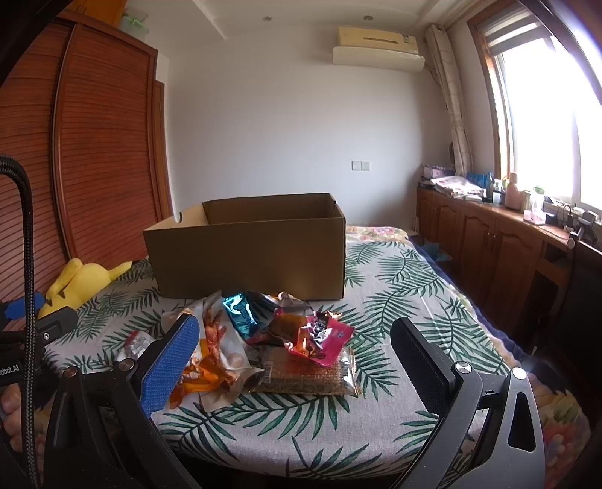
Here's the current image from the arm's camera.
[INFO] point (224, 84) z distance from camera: 174.7 cm
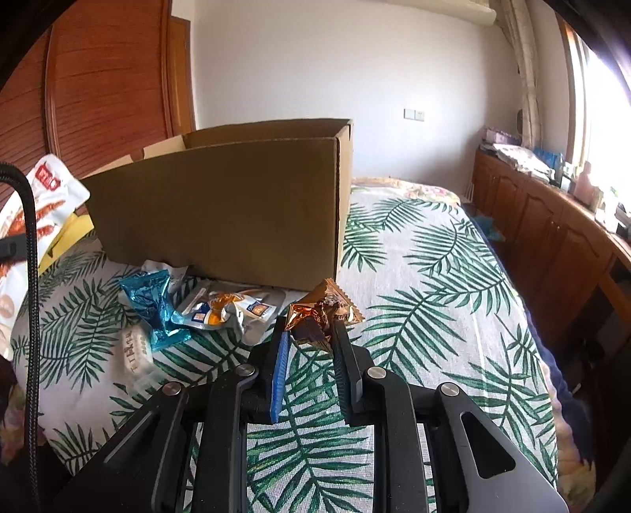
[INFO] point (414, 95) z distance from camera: 142.5 cm
